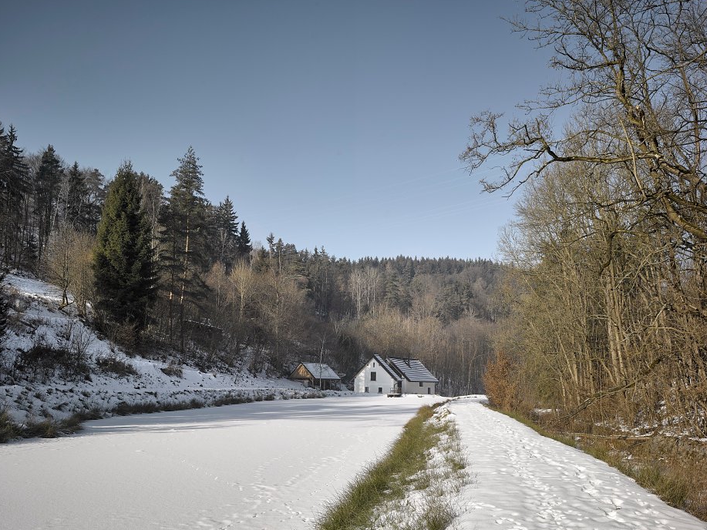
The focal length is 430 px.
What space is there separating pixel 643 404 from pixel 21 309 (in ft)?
86.2

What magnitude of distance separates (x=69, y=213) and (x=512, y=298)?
1884 inches

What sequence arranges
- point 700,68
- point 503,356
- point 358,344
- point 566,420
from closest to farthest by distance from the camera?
point 700,68 → point 566,420 → point 503,356 → point 358,344

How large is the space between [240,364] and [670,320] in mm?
45749

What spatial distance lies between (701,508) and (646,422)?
4480mm

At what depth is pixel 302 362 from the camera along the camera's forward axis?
5719cm

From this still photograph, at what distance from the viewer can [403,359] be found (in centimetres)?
6565

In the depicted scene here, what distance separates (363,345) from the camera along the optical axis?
2758 inches

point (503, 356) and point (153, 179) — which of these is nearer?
point (503, 356)

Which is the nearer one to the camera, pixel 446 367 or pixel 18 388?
pixel 18 388

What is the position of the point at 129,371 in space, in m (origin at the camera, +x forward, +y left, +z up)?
(23.12, 12.12, -5.78)

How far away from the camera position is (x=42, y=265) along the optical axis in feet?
119

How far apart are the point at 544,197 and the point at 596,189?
3113mm

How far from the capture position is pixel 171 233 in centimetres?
3579

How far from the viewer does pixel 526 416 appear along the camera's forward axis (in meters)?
19.2

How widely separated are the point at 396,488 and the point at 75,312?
1105 inches

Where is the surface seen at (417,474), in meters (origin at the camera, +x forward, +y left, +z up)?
(7.64, -1.15, -3.77)

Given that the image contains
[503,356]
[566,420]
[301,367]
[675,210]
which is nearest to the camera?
[675,210]

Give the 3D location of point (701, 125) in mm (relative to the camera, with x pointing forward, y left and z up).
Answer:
(4856, -3975, 1598)

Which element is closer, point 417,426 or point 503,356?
point 417,426

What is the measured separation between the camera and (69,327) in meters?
23.2

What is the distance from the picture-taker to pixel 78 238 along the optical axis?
32.2m

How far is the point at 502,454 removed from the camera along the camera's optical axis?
8.30m
